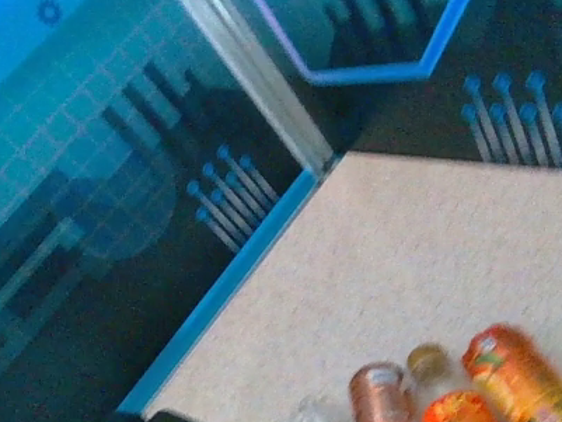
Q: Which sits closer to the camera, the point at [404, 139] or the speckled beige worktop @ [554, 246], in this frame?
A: The speckled beige worktop @ [554, 246].
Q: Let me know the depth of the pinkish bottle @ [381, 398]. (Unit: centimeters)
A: 48.5 centimeters.
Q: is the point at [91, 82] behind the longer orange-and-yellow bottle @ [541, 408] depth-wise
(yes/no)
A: Yes.
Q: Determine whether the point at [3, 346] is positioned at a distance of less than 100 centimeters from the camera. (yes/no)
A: Yes.
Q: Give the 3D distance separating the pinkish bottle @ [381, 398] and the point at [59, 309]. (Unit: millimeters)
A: 469 millimeters.
